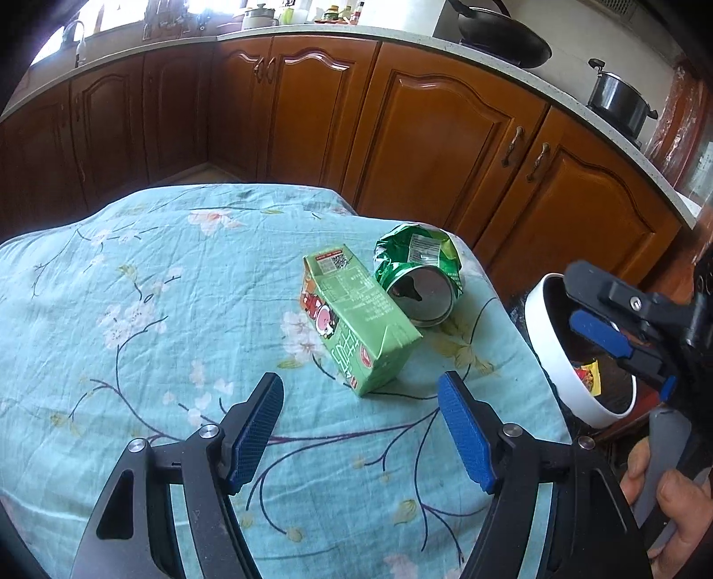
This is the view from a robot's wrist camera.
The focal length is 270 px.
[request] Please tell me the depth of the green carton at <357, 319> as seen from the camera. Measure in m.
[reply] 0.158 m, roughly.
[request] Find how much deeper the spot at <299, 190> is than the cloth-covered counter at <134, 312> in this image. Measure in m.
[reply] 0.293 m.
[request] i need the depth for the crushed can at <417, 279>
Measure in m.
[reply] The depth is 0.210 m.
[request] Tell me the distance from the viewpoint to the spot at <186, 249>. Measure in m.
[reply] About 0.230 m from the camera.
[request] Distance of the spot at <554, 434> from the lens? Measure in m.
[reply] Estimated at 0.174 m.
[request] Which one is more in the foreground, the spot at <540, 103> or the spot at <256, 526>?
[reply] The spot at <256, 526>, by the look of it.
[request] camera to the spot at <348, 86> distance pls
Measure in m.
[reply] Around 0.673 m.
